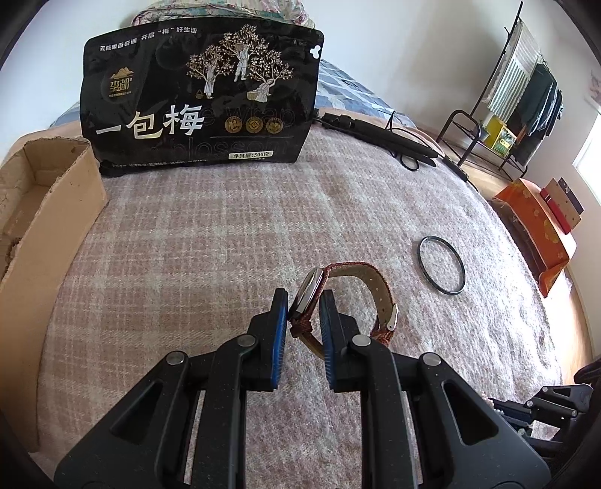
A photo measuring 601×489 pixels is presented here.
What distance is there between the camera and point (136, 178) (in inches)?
7.22

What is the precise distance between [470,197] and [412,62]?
158.1cm

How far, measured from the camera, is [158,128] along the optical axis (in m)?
0.167

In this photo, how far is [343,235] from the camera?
0.200 metres

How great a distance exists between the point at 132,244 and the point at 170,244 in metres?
0.034

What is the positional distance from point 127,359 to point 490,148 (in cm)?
233.7

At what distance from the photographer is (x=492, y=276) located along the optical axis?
0.219 meters

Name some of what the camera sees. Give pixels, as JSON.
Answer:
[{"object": "red-strapped wristwatch", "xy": [360, 289]}, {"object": "open brown cardboard box", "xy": [45, 210]}]

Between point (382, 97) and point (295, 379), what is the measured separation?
185.4 cm

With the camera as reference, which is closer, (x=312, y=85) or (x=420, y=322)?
(x=420, y=322)

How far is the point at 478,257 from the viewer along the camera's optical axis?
23.4 centimetres

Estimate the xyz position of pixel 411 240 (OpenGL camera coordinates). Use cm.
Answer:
(11.3, -0.3, -21.8)

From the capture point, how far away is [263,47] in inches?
6.05

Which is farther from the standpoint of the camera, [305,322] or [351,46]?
[351,46]

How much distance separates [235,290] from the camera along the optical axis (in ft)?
0.478

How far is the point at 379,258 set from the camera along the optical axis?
0.631 ft

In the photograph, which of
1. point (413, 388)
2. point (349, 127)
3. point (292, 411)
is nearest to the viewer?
point (413, 388)

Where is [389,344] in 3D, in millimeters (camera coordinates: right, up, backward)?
(63, -77, -145)
